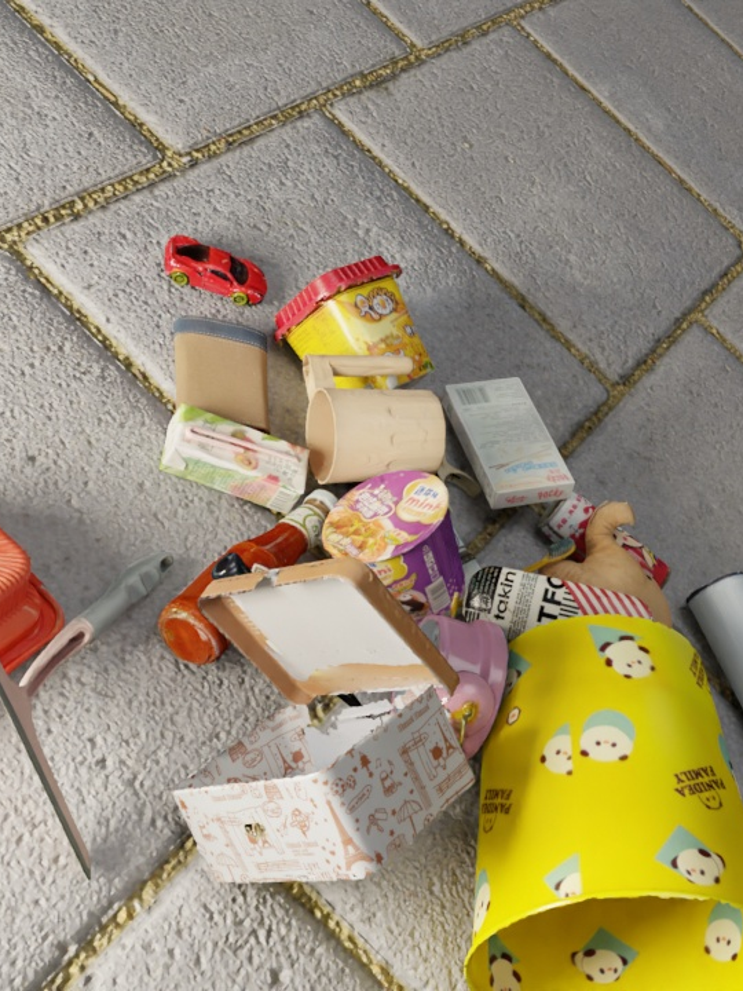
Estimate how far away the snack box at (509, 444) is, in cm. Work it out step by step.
Edges: (477, 381), (535, 504)
Real size ≈ 13.6 cm
Size in pixels = sqrt((535 - 477)^2 + (504 - 381)^2) = 136 px
Focal length ≈ 1260 px
Depth = focal length * real size / size in pixels = 1260 * 13.6 / 136 = 126.0 cm
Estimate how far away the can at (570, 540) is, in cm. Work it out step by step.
Edges: (555, 502), (662, 587)
Real size ≈ 13.7 cm
Size in pixels = sqrt((662 - 555)^2 + (587 - 502)^2) = 137 px
Depth = focal length * real size / size in pixels = 1260 * 13.7 / 137 = 126.0 cm
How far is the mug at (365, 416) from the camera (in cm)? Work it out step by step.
Edges: (304, 423), (446, 423)
Real size ≈ 12.6 cm
Size in pixels = 446 - 304 = 142 px
Depth = focal length * real size / size in pixels = 1260 * 12.6 / 142 = 111.8 cm
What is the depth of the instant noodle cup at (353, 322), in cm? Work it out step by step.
Edges: (277, 342), (405, 300)
Real size ≈ 12.9 cm
Size in pixels = sqrt((405 - 277)^2 + (342 - 300)^2) = 135 px
Depth = focal length * real size / size in pixels = 1260 * 12.9 / 135 = 120.4 cm
